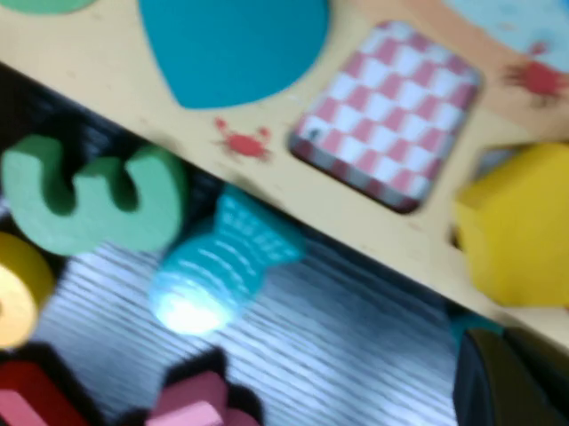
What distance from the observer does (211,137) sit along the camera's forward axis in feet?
0.389

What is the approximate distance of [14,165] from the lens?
118 mm

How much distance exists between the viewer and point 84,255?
140 millimetres

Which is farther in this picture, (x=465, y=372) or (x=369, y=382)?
(x=369, y=382)

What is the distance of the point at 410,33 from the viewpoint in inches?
4.35

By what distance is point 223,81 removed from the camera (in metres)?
0.107

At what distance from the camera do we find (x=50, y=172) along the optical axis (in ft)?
0.402

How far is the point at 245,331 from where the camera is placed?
14.8 centimetres

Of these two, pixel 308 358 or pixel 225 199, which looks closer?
pixel 225 199

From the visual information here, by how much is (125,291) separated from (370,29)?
91 mm

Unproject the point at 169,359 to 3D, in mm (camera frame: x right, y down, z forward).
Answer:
(-31, 40, 154)

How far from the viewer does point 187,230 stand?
0.133 m

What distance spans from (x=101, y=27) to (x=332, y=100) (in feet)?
0.164

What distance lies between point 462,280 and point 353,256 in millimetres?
27

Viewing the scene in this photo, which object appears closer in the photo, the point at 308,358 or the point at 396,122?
the point at 396,122

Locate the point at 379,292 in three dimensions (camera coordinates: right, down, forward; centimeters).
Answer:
(2.7, 1.9, 14.1)

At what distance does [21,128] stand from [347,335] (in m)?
0.098

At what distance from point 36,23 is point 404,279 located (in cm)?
10.3

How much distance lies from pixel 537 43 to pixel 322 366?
0.097 meters

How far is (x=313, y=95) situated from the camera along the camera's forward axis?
0.113 meters

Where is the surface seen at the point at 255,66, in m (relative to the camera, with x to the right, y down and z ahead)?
(-0.004, -0.030, 0.105)
